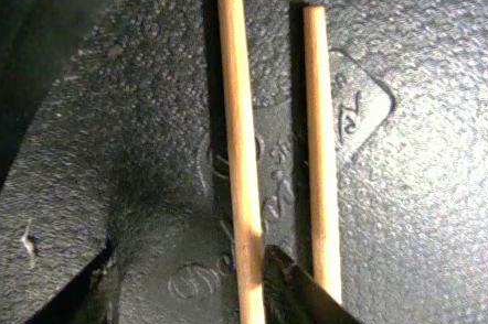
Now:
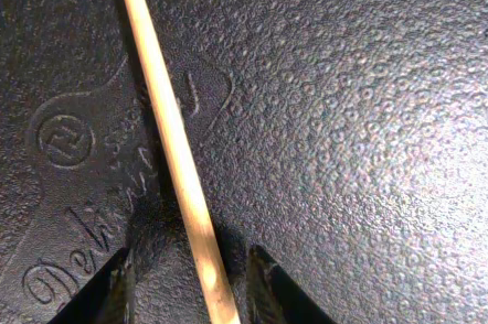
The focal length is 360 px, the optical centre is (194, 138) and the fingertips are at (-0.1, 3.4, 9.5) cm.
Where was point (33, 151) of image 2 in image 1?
[202, 162]
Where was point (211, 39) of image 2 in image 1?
[387, 62]
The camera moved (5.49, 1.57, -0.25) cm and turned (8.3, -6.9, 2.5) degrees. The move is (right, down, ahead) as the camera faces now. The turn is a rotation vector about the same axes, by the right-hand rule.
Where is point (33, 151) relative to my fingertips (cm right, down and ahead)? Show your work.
Match in image 1: (202, 162)
Lens distortion: small
Without the rotation = (202, 162) rotated by (-8.3, 6.9, -2.5) degrees = (249, 214)
Shift in x = 249 - 33 = 216 px
Pixels from centre = 249 - 194 = 55 px
Depth = (focal length * move right - pixels from centre * move ahead) / shift = (360 * 5.49 - 55 * (-0.25)) / 216 = (1976.4 - (-13.75)) / 216 = 1990.15 / 216 = 9.2 cm
Right of the camera = (x - centre x) * depth / focal length = (33 - 194) * 9.2 / 360 = -4.1 cm
Down from the camera = (y - centre y) * depth / focal length = (151 - 138) * 9.2 / 360 = 0.3 cm
Offset = (right, down, depth) - fingertips = (-4.1, 0.3, 9.2) - (-0.1, 3.4, 9.5) = (-4.0, -3.1, -0.3) cm
Between the fingers? no
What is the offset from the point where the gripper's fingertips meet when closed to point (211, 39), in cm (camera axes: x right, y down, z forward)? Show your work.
Match in image 1: (387, 62)
Lens distortion: small
Without the rotation = (387, 62) rotated by (-8.3, 6.9, -2.5) degrees = (439, 102)
Shift in x = 439 - 211 = 228 px
Pixels from centre = 439 - 194 = 245 px
Depth = (focal length * move right - pixels from centre * move ahead) / shift = (360 * 5.49 - 245 * (-0.25)) / 228 = (1976.4 - (-61.25)) / 228 = 2037.65 / 228 = 8.9 cm
Right of the camera = (x - centre x) * depth / focal length = (211 - 194) * 8.9 / 360 = 0.4 cm
Down from the camera = (y - centre y) * depth / focal length = (39 - 138) * 8.9 / 360 = -2.4 cm
Offset = (right, down, depth) - fingertips = (0.4, -2.4, 8.9) - (-0.1, 3.4, 9.5) = (0.5, -5.8, -0.6) cm
Between the fingers? no
